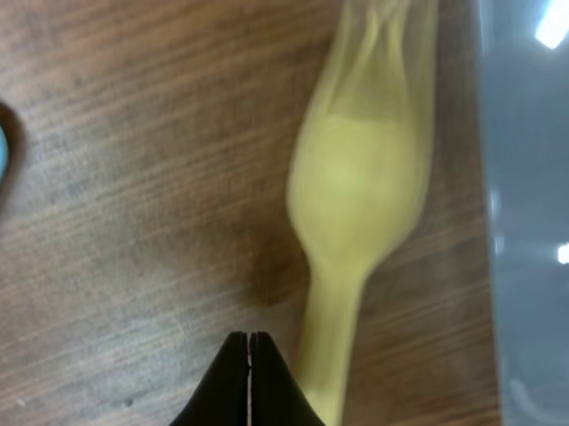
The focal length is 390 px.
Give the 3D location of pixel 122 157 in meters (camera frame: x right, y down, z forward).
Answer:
(-0.041, -0.014, 0.094)

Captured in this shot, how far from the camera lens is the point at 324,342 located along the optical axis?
0.12 metres

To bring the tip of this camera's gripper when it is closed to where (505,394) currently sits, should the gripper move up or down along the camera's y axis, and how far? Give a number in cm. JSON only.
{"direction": "down", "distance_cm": 2.7}

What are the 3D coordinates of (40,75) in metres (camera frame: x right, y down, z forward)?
(-0.057, -0.032, 0.085)

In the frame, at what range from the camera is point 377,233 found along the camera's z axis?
0.355 feet

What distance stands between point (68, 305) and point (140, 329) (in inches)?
0.83

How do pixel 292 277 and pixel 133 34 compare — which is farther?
pixel 292 277

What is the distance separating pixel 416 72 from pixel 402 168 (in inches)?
0.94

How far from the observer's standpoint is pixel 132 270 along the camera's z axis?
102mm

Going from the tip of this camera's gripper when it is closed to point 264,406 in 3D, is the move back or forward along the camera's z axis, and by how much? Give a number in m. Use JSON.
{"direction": "back", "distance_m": 0.035}

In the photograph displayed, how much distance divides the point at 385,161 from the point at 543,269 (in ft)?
0.20

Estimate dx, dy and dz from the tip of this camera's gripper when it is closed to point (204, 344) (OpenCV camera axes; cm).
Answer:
(-1.5, 0.5, 1.7)

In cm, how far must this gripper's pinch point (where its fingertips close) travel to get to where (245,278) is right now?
2.0

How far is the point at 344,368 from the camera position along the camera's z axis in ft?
0.40

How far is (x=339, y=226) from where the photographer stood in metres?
0.11

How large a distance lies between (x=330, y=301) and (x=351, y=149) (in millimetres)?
44

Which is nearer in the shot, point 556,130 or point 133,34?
point 133,34

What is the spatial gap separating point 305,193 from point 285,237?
0.01 meters

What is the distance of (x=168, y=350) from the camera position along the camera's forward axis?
111 mm

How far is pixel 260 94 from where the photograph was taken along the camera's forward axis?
3.69 inches

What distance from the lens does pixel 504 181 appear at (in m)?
0.11

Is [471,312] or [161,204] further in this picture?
[471,312]

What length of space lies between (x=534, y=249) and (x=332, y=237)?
0.199 feet

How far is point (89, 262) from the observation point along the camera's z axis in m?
0.10

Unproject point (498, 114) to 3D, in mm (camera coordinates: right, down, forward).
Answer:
(55, -26, 103)
